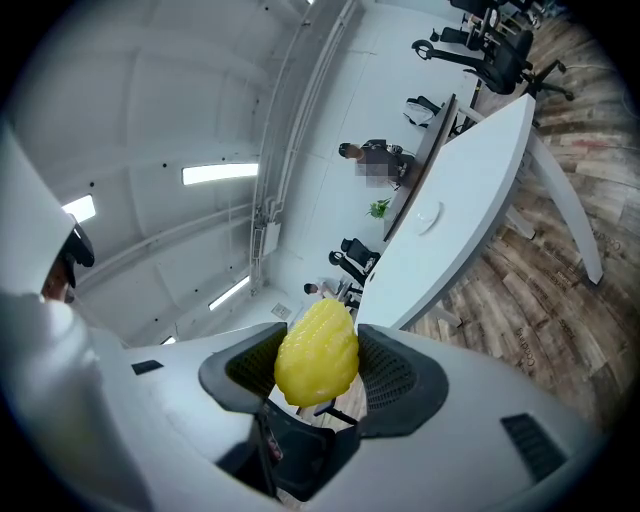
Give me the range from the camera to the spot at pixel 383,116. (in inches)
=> 83.7 in
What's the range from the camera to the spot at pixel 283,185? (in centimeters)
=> 314.5 cm
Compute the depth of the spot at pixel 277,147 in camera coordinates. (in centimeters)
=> 303.3 cm
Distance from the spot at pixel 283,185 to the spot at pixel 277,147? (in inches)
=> 38.1 in
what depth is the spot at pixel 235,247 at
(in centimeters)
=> 380.5 cm
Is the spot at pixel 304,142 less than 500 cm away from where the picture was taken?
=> Yes
